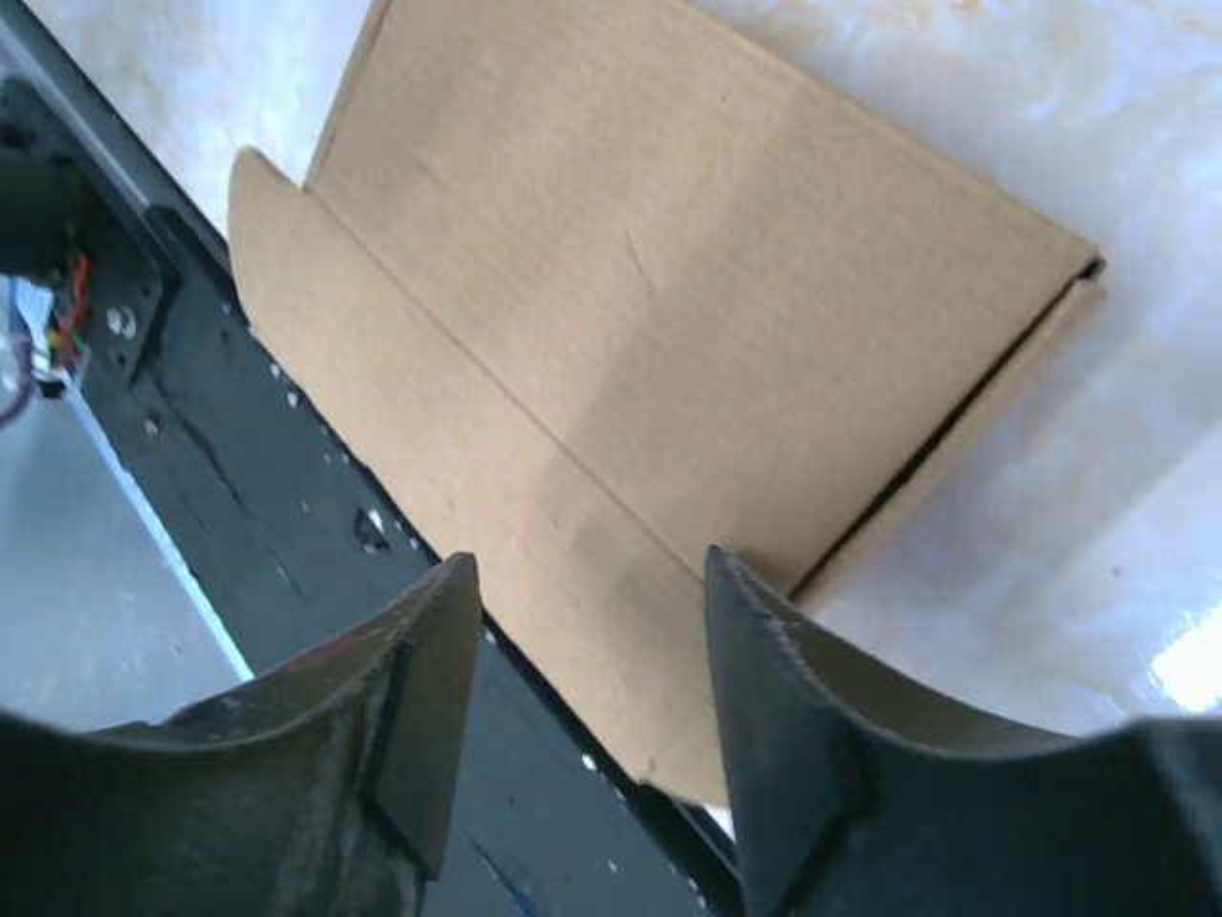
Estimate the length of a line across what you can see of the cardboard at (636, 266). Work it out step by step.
True span ~ 14.0 cm
Edges: (431, 545), (785, 66)
Span in the image = sqrt((785 - 431)**2 + (545 - 66)**2) = 596 px
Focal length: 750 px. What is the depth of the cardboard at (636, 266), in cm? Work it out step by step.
Depth = focal length * true span / span in the image = 750 * 14.0 / 596 = 17.6 cm
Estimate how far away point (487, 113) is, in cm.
18.1
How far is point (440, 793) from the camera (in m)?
0.109
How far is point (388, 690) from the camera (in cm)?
8.3
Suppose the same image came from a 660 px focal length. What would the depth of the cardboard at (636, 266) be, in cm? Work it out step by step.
Depth = focal length * true span / span in the image = 660 * 14.0 / 596 = 15.5 cm
